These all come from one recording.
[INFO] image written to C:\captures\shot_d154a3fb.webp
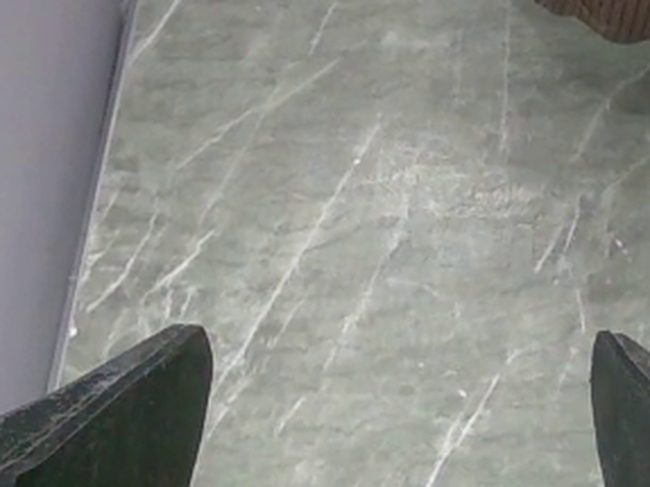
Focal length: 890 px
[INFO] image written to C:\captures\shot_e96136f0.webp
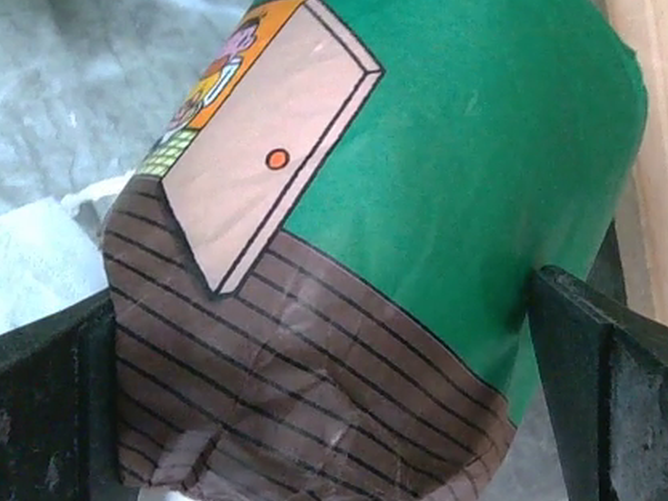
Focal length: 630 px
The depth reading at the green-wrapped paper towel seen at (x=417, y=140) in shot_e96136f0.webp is 11 cm.
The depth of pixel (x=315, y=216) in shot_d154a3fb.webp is 41 cm.
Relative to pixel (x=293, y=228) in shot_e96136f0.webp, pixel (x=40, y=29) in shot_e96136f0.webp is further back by 8 cm.
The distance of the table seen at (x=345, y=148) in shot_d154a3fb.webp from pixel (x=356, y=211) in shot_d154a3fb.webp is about 3 cm.
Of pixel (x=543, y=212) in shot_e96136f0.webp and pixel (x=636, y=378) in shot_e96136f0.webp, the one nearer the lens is pixel (x=636, y=378) in shot_e96136f0.webp.
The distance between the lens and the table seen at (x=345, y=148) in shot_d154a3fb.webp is 42 cm.
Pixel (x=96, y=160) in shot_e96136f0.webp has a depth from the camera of 21 cm.
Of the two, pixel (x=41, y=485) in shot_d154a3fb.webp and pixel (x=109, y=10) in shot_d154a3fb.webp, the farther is pixel (x=109, y=10) in shot_d154a3fb.webp.
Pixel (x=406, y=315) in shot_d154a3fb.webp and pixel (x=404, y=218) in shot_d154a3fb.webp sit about 4 cm from each other.
